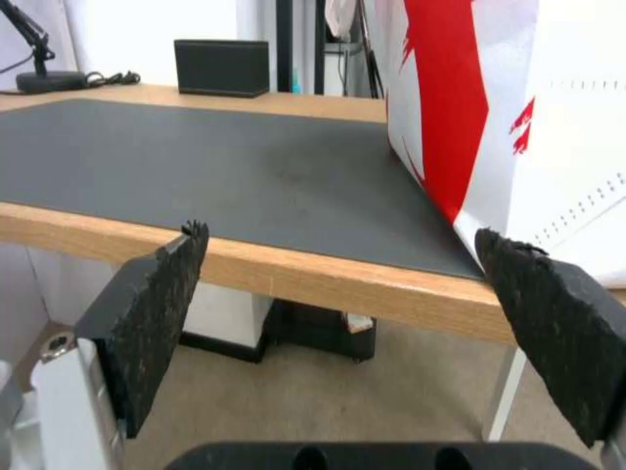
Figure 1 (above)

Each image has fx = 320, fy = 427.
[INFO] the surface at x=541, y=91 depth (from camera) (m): 0.165
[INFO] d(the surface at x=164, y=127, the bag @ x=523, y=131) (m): 0.496
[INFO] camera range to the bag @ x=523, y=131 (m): 0.170
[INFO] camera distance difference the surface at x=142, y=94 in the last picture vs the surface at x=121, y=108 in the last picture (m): 0.170
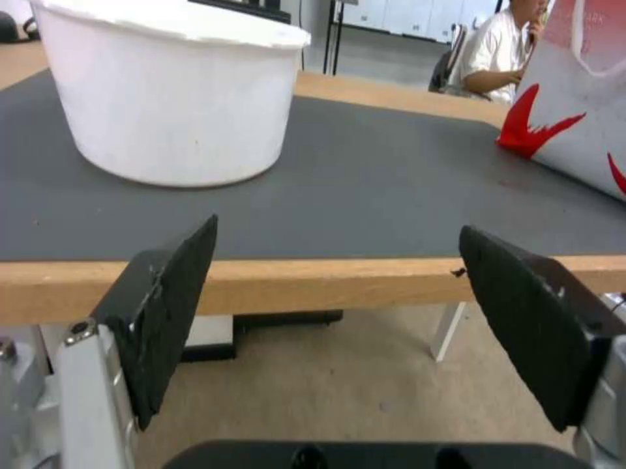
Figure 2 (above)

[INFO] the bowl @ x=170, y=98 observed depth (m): 0.231
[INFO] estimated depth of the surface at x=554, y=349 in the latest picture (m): 0.081
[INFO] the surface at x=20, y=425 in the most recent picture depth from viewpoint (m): 0.069
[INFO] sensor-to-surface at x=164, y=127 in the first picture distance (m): 0.507
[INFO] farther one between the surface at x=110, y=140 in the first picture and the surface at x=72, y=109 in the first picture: surface at x=72, y=109 in the first picture
